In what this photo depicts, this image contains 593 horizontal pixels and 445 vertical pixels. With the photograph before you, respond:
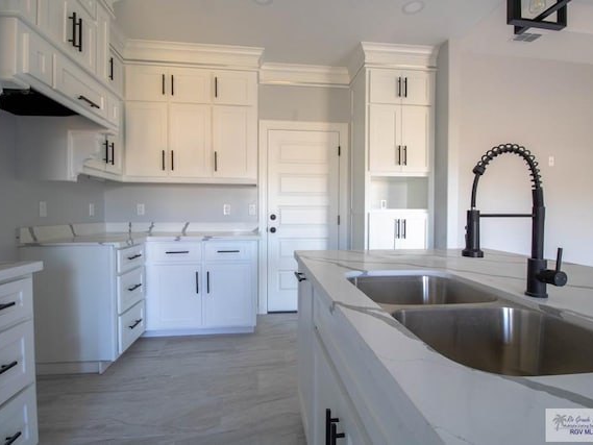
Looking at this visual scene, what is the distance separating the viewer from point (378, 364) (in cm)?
46

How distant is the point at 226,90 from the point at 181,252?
62.2 inches

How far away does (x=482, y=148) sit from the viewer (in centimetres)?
328

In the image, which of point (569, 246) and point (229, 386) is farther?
point (569, 246)

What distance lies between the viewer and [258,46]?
2781 mm

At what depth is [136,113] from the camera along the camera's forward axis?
274 cm

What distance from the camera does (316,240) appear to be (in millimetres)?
3328

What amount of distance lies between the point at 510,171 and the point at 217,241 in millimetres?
3155

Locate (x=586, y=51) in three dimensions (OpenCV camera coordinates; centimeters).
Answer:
(290, -172, 308)

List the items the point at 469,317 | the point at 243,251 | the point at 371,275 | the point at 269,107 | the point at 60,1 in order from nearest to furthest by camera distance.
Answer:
1. the point at 469,317
2. the point at 371,275
3. the point at 60,1
4. the point at 243,251
5. the point at 269,107

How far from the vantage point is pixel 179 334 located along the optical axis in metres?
2.64

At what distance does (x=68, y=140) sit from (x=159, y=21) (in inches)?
48.4

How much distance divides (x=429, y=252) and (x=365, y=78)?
195 cm

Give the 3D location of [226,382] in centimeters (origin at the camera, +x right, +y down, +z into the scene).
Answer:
(-45, 104, 194)

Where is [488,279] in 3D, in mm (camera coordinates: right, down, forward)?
(635, 190, 1012)

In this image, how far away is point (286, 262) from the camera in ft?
10.7

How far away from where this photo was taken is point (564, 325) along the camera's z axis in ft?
2.24

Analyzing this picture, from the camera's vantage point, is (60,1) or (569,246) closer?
(60,1)

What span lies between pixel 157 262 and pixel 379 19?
8.83 ft

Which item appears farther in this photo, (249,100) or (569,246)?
(569,246)

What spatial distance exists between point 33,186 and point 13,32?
1097 mm

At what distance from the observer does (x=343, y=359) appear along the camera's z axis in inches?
28.4

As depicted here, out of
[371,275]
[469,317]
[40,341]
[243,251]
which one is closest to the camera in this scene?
[469,317]
